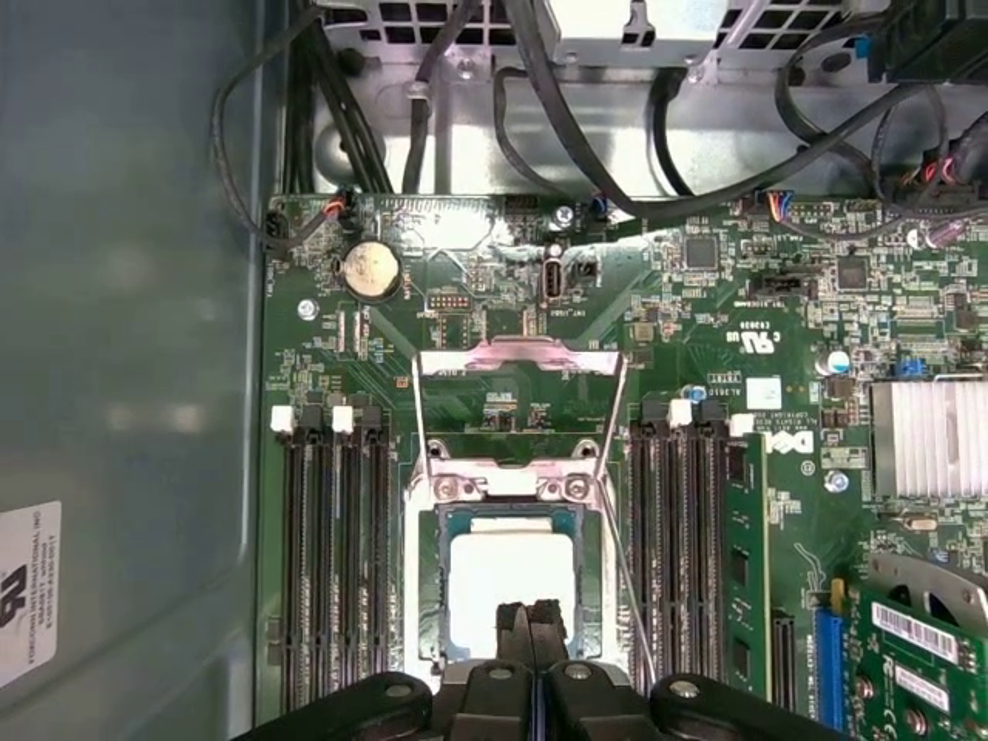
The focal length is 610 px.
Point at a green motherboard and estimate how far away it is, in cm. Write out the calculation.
Location: (488, 369)
Opposite edges: (261, 456), (977, 475)
Span in pixels = sqrt((977 - 261)**2 + (475 - 456)**2) = 716 px
Actual span ~ 25.8 cm
Depth = focal length * actual span / span in pixels = 610 * 25.8 / 716 = 22.0 cm
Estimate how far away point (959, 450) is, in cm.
21.7
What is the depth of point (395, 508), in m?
0.221
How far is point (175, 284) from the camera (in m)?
0.165
